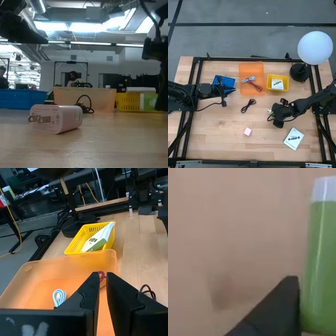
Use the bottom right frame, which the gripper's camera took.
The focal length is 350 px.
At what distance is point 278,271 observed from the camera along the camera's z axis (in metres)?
0.128

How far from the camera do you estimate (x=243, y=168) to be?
0.138 metres

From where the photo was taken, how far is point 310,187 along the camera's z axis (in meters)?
0.130

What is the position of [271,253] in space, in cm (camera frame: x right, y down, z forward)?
(0.7, 0.0, 13.0)

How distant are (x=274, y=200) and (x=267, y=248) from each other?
0.019m

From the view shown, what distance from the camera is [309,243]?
0.272 ft

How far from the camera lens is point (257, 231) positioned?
0.133 metres

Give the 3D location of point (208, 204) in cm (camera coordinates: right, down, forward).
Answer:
(-1.6, -1.8, 14.0)

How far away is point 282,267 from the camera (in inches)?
5.05

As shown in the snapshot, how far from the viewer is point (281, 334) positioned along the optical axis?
0.070m

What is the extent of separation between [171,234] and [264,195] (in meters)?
0.038

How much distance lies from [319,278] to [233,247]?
60 mm

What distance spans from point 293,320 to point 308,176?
69 mm

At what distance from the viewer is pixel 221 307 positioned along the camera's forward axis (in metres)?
0.132

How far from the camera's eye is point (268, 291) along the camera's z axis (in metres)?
0.128

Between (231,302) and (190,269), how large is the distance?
0.79 inches

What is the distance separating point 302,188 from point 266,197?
0.014 m

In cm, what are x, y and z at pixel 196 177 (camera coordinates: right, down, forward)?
(-2.0, -2.9, 14.3)
